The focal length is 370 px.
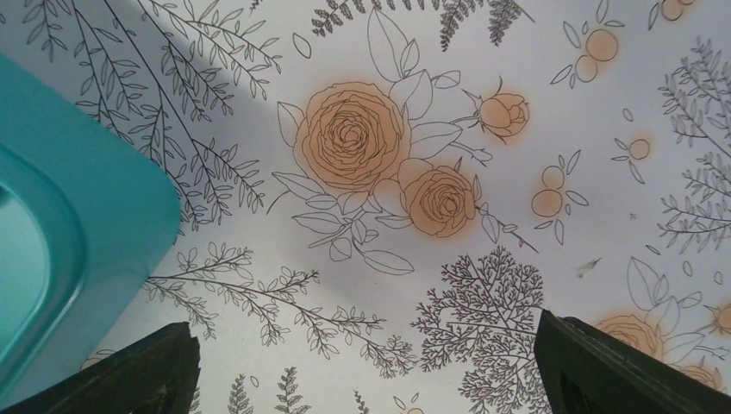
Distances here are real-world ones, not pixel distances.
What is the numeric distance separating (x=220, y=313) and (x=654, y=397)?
130 mm

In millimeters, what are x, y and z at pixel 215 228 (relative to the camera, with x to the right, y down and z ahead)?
(-55, 7, 135)

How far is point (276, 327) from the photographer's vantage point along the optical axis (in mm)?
143

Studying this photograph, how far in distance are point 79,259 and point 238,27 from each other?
0.087 metres

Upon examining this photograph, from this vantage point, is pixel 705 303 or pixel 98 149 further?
pixel 705 303

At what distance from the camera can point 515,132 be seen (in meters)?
0.139

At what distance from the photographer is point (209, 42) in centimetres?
12.5

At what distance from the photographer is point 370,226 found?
5.50 inches

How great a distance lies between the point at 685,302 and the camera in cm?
15.7

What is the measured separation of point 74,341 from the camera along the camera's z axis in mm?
104

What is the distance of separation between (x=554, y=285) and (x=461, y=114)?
8.0cm

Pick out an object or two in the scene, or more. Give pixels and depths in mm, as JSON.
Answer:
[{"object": "floral tablecloth", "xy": [363, 147], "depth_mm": 135}]

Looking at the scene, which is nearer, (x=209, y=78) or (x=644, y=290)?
(x=209, y=78)

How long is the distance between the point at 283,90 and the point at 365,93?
0.095 feet

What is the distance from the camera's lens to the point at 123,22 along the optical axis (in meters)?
0.121

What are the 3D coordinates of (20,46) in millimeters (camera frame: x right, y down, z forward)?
(-113, -53, 120)

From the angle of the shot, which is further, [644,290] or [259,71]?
[644,290]

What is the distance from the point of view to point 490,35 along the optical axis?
13.3 cm
